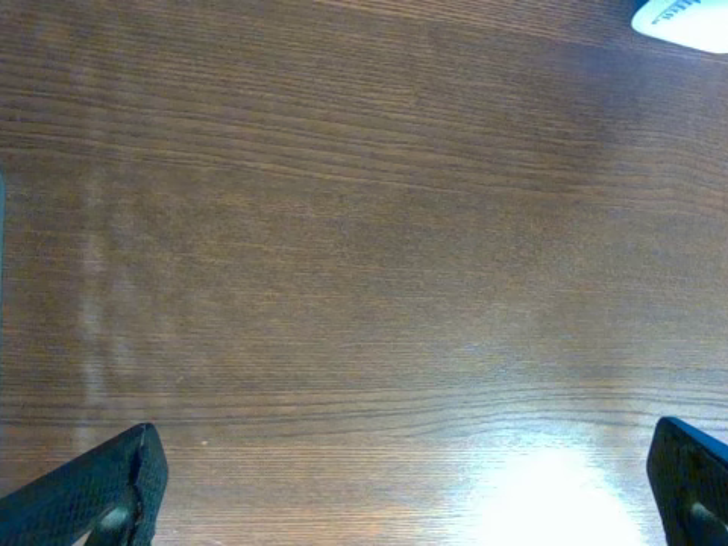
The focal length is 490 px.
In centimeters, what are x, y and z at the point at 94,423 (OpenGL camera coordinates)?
(-16.6, -9.4, -32.1)

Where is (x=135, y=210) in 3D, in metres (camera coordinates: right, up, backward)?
(-0.136, 0.038, -0.308)

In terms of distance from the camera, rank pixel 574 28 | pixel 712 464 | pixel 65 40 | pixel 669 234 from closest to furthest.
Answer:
pixel 712 464, pixel 65 40, pixel 574 28, pixel 669 234

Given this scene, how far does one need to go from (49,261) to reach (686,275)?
0.43 meters

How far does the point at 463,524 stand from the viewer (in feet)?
1.15

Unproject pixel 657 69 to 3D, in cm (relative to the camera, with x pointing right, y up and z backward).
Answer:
(20.5, 14.3, -32.4)

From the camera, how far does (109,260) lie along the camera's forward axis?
0.31 m

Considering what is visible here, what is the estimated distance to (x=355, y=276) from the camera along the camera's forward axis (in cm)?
32.4

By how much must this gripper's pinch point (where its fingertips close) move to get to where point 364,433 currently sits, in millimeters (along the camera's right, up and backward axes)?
(-7, -75, -242)

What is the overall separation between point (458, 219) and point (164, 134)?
7.41 inches

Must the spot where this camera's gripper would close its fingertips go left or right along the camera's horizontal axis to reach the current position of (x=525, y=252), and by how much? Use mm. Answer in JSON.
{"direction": "right", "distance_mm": 103}

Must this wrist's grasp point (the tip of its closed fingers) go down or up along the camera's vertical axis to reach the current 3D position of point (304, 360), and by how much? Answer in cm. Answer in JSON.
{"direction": "down", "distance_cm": 2.3}

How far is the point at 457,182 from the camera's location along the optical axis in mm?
322

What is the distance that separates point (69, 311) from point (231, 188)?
0.12m

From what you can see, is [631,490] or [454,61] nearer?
[454,61]

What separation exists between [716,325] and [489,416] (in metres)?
0.19

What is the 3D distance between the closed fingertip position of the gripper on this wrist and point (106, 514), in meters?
0.05

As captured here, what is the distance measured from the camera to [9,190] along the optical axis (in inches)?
11.86

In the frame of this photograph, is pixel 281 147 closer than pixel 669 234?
Yes

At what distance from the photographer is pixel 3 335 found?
1.018ft

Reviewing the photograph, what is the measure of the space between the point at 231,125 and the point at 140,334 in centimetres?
14.0

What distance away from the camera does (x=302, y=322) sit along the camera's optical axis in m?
0.32

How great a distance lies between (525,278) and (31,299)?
0.31 m

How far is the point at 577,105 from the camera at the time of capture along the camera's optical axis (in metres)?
0.32

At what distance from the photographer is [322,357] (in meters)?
0.33

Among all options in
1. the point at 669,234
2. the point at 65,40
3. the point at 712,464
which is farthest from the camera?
the point at 669,234

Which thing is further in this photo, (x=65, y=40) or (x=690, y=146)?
(x=690, y=146)
